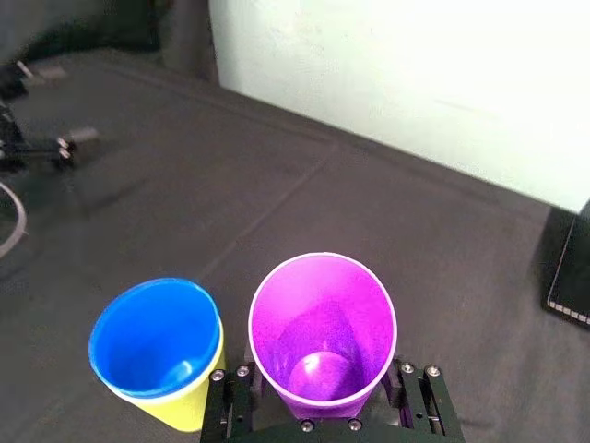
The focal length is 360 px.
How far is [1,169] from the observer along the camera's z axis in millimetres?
278

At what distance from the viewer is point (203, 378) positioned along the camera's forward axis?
0.18m

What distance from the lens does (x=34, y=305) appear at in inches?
11.97

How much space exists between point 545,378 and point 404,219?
0.18 metres

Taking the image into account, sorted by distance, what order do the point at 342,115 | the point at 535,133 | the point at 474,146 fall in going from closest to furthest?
the point at 535,133 < the point at 474,146 < the point at 342,115

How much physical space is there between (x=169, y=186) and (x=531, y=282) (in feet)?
1.25

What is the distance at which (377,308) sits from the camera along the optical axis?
166 mm

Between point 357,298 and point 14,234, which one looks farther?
point 14,234

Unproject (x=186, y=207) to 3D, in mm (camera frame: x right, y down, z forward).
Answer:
(-121, -22, 391)

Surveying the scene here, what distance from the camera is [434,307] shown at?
0.998 ft

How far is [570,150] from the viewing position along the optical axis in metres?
0.59

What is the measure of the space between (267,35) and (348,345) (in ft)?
2.63

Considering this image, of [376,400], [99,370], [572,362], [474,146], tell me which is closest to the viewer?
[99,370]

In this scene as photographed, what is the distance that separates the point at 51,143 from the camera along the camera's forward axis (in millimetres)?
284

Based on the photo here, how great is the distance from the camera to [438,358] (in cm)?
27.3

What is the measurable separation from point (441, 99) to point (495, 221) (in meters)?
0.38

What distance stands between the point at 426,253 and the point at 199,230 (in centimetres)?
22.4

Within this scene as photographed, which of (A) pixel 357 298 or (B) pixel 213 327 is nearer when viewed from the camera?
(A) pixel 357 298

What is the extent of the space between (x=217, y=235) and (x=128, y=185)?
140 mm

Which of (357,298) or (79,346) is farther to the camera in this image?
(79,346)

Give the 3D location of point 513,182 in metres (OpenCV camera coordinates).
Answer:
(0.403, -0.085, 0.677)

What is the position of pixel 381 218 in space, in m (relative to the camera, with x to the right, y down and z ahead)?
(0.086, -0.010, 0.380)

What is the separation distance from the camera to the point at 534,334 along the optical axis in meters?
0.29
